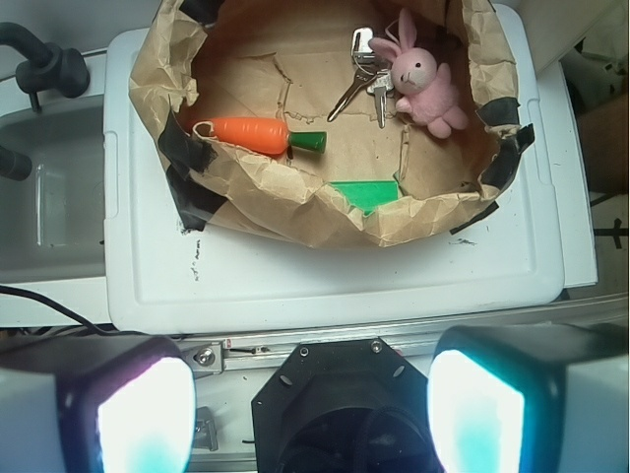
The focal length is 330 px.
Input: Point [206, 87] is less than 13 cm from camera, true?
1) Yes 2) No
Output: 2)
Input: depth from camera for point [256, 54]
1) 29.6 cm 2) 15.6 cm 3) 107.1 cm 4) 56.3 cm
Output: 1)
Input: Point [319, 138] — depth?
1) 26.8 cm 2) 55.0 cm
Output: 1)
Input: How far off is point [368, 89] from whoever took this picture?
1) 57.3 cm 2) 224.0 cm 3) 29.0 cm 4) 113.3 cm
Output: 3)
Input: point [264, 33] further than 20 cm from cam
1) No 2) Yes
Output: 2)
Input: Checking: how far is point [253, 58] from my camera right now?
1) 29.7 cm 2) 92.2 cm 3) 63.2 cm 4) 43.4 cm
Output: 1)
Input: I want to know how far point [243, 44] is from the camera.
1) 43.9 cm 2) 29.4 cm
Output: 2)
